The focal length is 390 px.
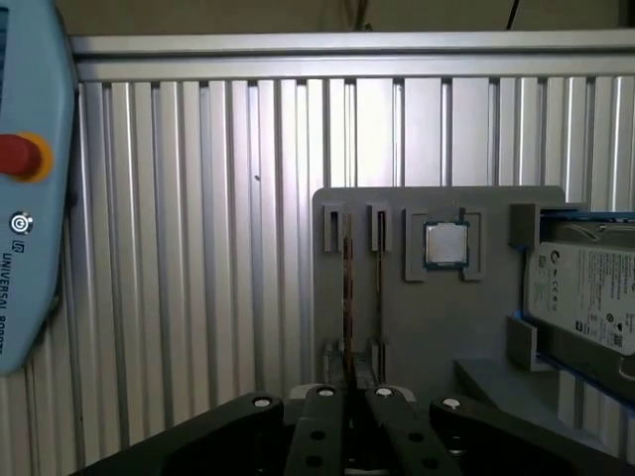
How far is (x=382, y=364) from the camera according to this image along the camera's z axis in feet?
1.030

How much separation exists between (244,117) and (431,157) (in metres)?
0.156

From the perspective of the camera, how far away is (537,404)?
0.244 meters

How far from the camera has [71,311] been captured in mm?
330

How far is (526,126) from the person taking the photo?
1.048 feet

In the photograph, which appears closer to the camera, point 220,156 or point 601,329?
point 601,329

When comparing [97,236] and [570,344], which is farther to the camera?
[97,236]

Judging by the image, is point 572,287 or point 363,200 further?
point 363,200

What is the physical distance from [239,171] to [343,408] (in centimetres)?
25.0

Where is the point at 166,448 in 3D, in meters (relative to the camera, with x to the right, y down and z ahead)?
(-0.032, 0.043, 0.082)

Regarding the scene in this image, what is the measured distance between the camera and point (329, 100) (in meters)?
0.318

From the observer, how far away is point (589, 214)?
0.246 meters

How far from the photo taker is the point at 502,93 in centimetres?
31.7

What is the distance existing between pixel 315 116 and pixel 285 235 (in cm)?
10.0

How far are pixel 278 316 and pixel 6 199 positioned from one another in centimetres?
22.5

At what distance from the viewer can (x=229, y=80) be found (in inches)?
12.52

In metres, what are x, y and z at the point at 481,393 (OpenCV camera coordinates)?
(0.115, 0.106, 0.274)

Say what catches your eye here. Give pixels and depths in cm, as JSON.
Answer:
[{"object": "hard drive", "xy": [585, 288], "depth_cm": 24.7}]
